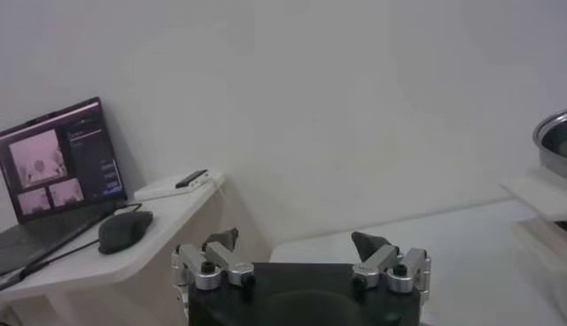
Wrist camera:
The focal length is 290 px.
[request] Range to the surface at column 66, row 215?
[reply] 68.5 centimetres
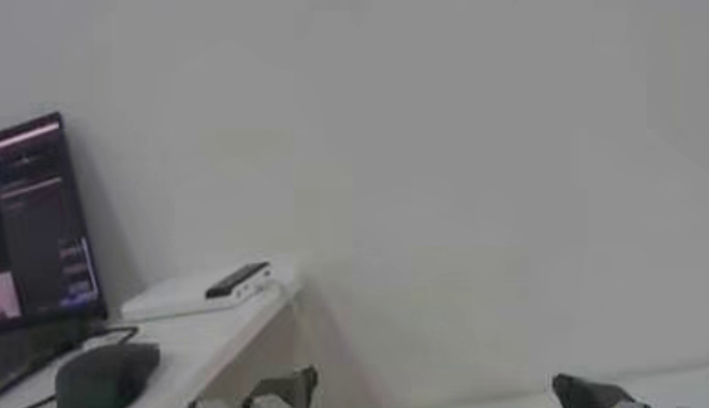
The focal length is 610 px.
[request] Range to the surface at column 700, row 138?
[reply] 55.0 centimetres
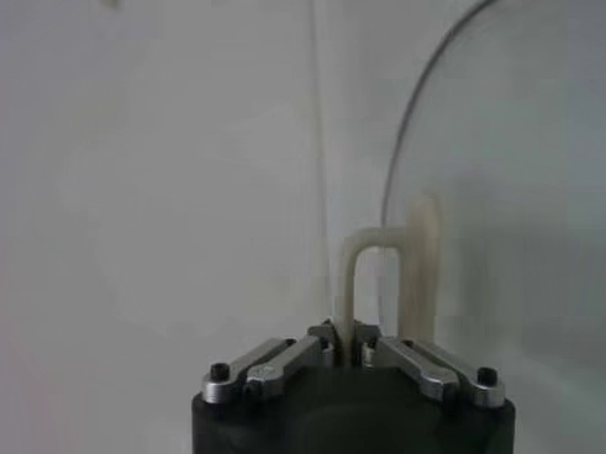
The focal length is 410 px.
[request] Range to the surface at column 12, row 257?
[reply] 52.4 centimetres
